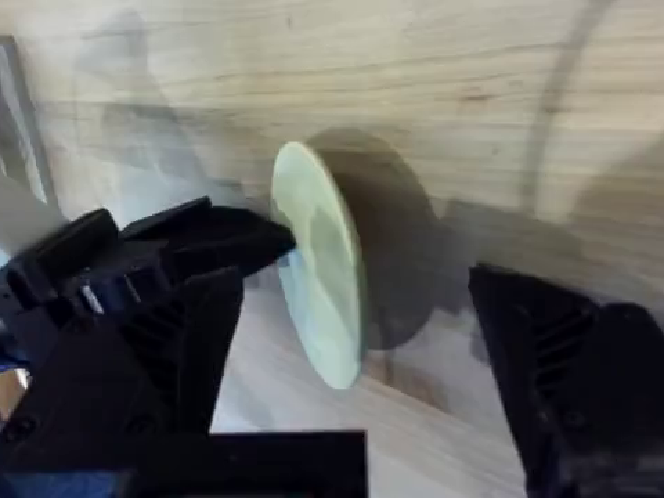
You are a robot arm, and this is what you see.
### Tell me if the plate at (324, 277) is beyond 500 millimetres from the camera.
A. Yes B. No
B. No

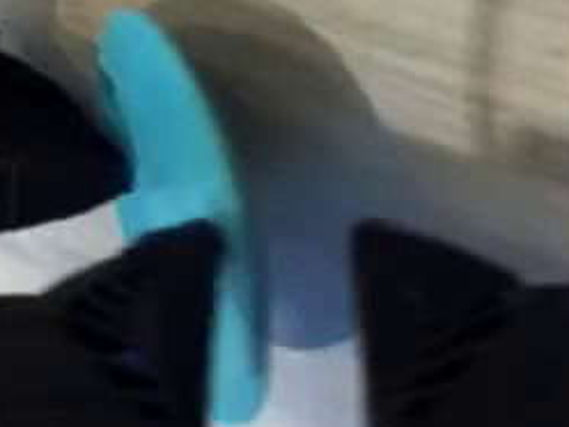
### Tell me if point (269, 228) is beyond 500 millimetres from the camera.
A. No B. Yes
A. No

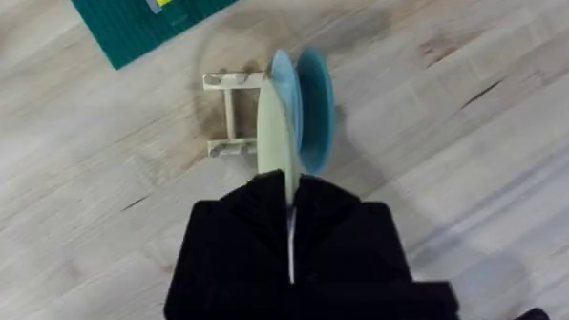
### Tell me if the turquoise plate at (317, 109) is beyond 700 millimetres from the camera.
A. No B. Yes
A. No

